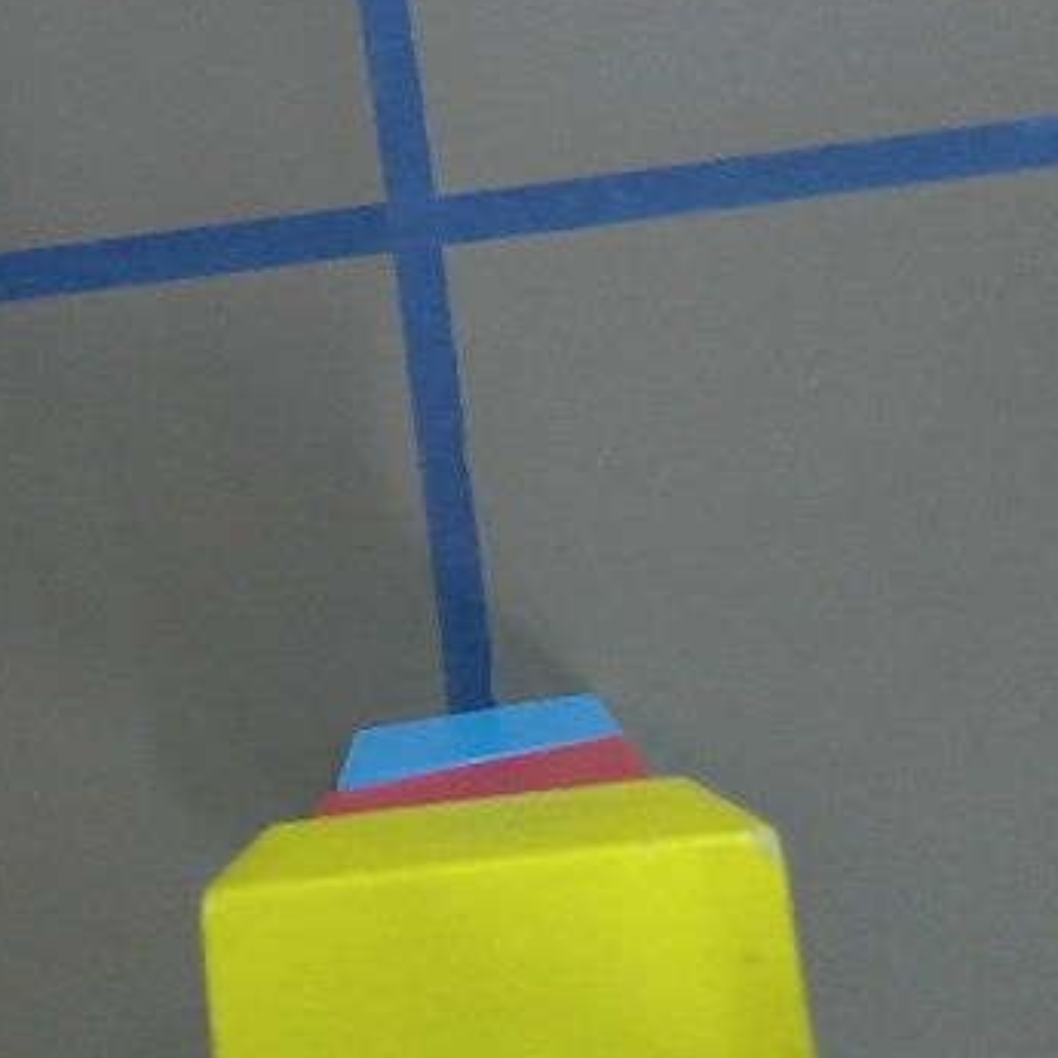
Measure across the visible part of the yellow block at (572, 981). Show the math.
Real size ≈ 5.5 cm
Endpoints: (210, 981), (801, 981)
Size in pixels = 801 − 210 = 591 px
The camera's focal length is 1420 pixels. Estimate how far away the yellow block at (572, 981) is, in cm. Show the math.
Depth = focal length × real size / size in pixels = 1420 × 5.5 / 591 = 13.2 cm
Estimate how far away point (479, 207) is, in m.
0.285
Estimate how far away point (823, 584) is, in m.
0.282
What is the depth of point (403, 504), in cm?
28.4
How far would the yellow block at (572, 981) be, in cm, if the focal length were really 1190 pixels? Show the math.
Depth = focal length × real size / size in pixels = 1190 × 5.5 / 591 = 11.1 cm
